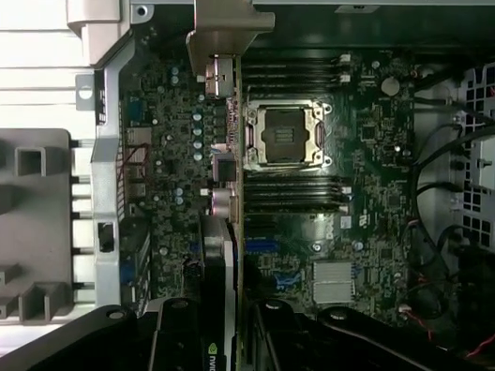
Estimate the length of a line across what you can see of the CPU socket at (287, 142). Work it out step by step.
Real size ≈ 7.2 cm
Endpoints: (287, 100), (287, 169)
Size in the image = 169 - 100 = 69 px
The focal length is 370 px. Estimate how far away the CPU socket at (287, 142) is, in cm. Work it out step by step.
Depth = focal length · real size / size in the image = 370 · 7.2 / 69 = 38.6 cm
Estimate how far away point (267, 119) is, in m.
0.387
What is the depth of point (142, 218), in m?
0.379
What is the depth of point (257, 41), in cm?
37.1
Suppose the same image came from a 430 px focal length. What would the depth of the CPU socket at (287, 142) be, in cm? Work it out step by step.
Depth = focal length · real size / size in the image = 430 · 7.2 / 69 = 44.9 cm
